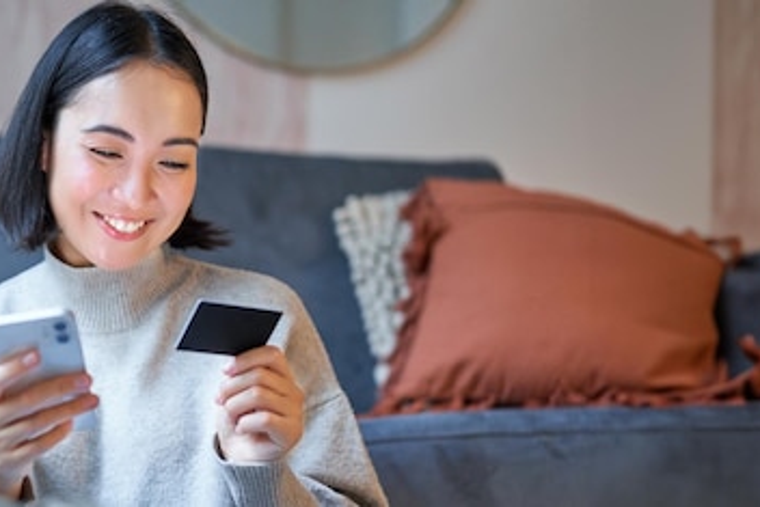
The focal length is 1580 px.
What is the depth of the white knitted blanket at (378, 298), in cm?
232.8
